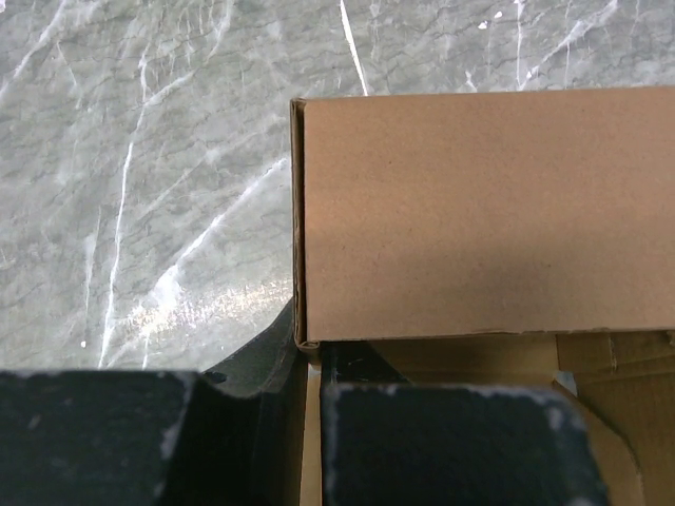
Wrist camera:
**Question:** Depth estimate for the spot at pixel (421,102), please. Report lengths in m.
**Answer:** Looks like 0.097 m.

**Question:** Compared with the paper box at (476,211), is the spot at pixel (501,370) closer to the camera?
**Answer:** Nope

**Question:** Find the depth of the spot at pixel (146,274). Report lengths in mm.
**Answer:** 194 mm from the camera.

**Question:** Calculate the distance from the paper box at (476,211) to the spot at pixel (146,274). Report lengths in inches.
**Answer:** Roughly 6.3 in.

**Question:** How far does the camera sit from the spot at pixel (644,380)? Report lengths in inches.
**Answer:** Roughly 5.0 in.

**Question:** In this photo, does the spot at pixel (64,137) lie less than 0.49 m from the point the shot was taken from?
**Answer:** Yep

